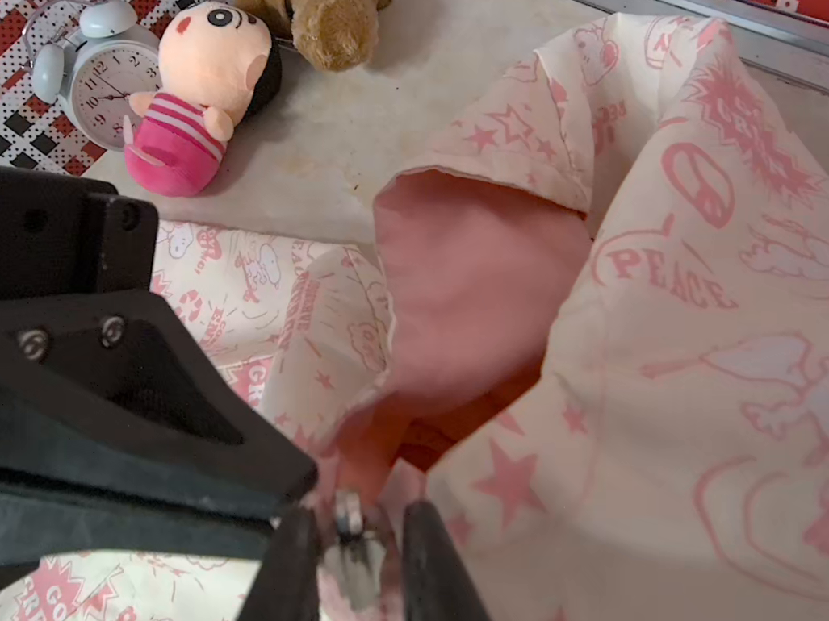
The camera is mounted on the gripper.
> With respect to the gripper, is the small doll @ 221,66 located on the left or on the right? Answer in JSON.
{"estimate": "left"}
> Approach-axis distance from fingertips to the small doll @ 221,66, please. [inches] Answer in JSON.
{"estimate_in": 16.3}
